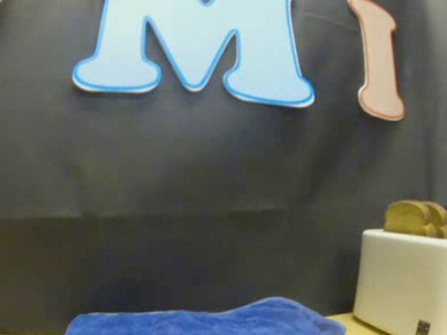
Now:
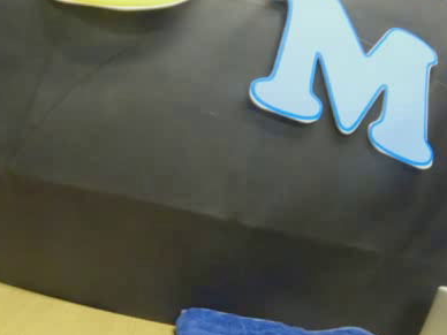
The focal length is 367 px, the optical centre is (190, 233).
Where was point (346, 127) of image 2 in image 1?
[194, 84]
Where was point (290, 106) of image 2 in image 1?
[123, 79]
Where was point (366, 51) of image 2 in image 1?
[206, 1]
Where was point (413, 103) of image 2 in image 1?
[274, 40]
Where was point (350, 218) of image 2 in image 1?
[228, 181]
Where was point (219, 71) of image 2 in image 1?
[44, 67]
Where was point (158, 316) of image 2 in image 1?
[49, 329]
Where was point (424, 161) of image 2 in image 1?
[304, 98]
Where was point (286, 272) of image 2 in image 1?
[170, 256]
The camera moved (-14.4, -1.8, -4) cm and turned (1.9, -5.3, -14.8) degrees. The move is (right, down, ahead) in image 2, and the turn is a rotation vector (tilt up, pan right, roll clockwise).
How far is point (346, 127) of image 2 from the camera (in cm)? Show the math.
Match in image 1: (194, 84)
Lens distortion: too large to triangulate
Depth ≈ 55.3 cm
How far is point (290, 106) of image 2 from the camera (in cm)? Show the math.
Match in image 1: (123, 79)
Lens distortion: too large to triangulate
Depth ≈ 53.4 cm
